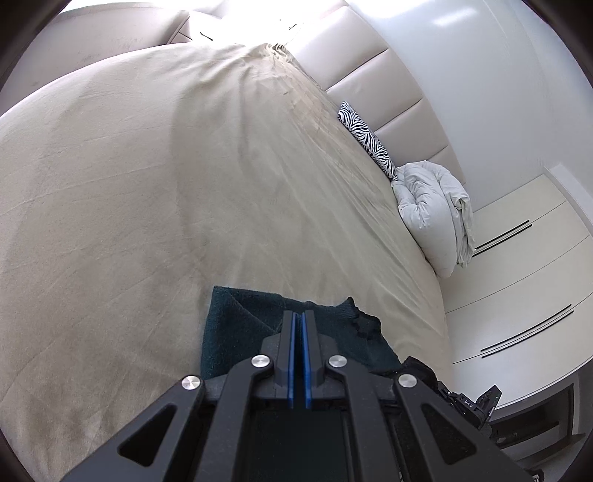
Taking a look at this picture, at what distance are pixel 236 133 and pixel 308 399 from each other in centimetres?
36.1

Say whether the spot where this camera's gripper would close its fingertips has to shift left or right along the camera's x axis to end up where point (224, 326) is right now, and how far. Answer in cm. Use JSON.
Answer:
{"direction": "left", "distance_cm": 5.8}

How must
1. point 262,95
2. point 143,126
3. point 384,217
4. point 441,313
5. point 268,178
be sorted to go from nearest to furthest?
point 143,126 → point 268,178 → point 262,95 → point 384,217 → point 441,313

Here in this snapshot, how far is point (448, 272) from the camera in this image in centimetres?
126.4

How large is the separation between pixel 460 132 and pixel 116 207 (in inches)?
84.16

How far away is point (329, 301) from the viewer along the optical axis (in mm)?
326

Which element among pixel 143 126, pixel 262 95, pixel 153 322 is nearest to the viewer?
pixel 153 322

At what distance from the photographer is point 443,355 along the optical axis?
0.805 metres

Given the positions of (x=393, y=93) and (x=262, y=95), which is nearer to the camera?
(x=262, y=95)

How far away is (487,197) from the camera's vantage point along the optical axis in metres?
1.733

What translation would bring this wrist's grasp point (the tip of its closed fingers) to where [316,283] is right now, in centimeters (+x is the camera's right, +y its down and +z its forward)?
(2.9, 0.2, 19.0)

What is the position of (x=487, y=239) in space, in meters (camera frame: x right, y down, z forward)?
(1.898, -0.179, 1.681)

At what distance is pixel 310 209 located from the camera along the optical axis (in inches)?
15.44

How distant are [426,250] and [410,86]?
3.661ft

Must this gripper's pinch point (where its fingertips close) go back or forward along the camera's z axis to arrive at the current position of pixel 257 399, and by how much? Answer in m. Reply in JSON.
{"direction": "back", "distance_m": 0.065}

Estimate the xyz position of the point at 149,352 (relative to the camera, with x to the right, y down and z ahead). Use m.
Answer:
(-0.105, 0.068, 0.129)

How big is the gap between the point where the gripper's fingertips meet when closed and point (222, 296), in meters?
0.080

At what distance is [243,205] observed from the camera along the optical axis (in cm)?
26.8

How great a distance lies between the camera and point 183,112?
0.237m

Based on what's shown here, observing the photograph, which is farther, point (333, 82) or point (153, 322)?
point (333, 82)

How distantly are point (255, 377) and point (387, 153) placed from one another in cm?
171.4

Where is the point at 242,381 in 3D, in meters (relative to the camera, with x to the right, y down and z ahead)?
(-0.018, 0.041, 0.067)

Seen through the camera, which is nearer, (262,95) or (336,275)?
(336,275)

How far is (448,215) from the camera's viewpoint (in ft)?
3.340

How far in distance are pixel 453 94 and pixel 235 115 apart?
5.897 ft

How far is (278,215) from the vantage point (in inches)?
12.43

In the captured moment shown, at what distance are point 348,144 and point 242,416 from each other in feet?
3.740
